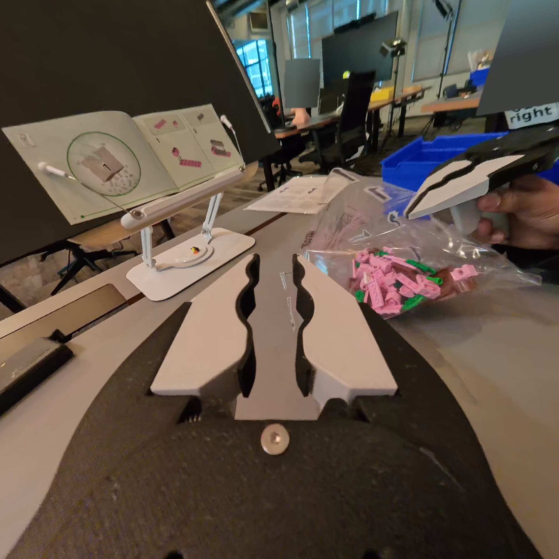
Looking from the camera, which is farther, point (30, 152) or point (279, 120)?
point (279, 120)

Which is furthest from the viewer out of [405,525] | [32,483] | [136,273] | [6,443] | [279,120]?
[279,120]

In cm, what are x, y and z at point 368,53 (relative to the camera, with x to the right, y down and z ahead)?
(176.9, -451.1, 468.0)

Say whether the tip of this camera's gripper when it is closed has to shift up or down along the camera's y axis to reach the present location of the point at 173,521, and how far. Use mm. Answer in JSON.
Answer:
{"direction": "down", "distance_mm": 55}

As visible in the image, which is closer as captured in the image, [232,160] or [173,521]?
[173,521]

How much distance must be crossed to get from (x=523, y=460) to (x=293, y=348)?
0.189 m

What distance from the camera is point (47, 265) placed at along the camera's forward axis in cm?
235.8

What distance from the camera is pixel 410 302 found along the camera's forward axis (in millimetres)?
212

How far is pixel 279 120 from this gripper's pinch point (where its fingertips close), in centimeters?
271.3

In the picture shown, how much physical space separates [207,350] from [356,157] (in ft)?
8.898

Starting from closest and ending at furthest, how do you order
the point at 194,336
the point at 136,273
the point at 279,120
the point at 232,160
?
1. the point at 194,336
2. the point at 232,160
3. the point at 136,273
4. the point at 279,120

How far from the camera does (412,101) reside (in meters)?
3.763

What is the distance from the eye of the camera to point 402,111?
410.7cm

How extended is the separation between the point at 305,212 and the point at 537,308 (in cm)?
42.0

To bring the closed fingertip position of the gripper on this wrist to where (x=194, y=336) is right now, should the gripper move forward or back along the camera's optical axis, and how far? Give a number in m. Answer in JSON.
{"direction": "back", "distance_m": 0.073}

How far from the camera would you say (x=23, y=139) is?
235 mm

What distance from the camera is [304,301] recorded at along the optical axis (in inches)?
4.13

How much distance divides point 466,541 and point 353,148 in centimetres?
259.4

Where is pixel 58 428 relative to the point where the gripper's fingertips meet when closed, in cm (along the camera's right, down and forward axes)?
(-21.8, 16.2, 7.9)

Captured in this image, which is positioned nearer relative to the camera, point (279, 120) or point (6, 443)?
point (6, 443)

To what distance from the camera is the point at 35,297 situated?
74.51 inches

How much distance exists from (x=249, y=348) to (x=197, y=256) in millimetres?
409

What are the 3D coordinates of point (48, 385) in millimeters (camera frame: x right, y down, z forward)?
(-272, 125, 277)

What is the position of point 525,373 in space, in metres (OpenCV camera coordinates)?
(0.212, 0.081, 0.203)

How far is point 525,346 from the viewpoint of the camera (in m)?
0.222

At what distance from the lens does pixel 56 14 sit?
25.7 cm

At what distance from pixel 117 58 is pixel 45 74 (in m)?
0.087
